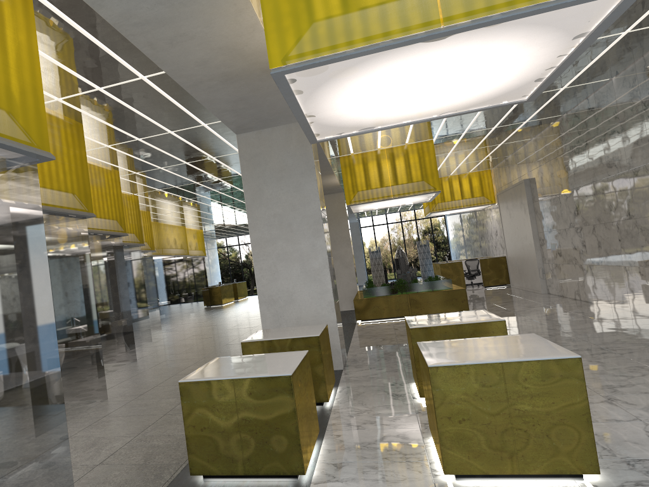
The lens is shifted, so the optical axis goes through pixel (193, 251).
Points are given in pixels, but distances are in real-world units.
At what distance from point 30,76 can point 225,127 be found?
777 centimetres

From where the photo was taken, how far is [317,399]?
8532mm

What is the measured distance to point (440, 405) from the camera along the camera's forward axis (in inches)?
206

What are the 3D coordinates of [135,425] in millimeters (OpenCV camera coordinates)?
(-961, 2862, 8900)

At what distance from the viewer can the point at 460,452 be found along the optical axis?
5176mm

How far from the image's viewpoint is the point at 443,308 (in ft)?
59.9

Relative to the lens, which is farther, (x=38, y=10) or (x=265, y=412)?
(x=38, y=10)

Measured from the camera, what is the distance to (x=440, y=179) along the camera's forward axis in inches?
1101

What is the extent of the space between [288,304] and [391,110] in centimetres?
553

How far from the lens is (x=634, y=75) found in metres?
12.4

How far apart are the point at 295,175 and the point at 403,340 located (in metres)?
5.66

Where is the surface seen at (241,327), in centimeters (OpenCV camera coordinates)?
(204, 320, 2283)

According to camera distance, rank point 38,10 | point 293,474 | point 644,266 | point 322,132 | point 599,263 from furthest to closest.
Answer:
point 599,263 > point 644,266 > point 322,132 > point 38,10 > point 293,474

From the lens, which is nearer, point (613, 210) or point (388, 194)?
point (613, 210)

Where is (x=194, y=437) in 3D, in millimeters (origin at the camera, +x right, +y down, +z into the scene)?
(13, 2076, 6036)

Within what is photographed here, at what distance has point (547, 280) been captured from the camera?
20948mm

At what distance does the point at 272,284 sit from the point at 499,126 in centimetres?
1082

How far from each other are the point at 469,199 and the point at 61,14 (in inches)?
1015

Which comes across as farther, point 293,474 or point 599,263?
point 599,263

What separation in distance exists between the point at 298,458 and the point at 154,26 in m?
5.21

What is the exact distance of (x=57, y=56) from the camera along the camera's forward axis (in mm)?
8273

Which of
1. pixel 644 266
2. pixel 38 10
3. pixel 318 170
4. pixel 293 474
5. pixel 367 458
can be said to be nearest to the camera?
pixel 293 474

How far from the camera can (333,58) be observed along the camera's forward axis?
500 centimetres
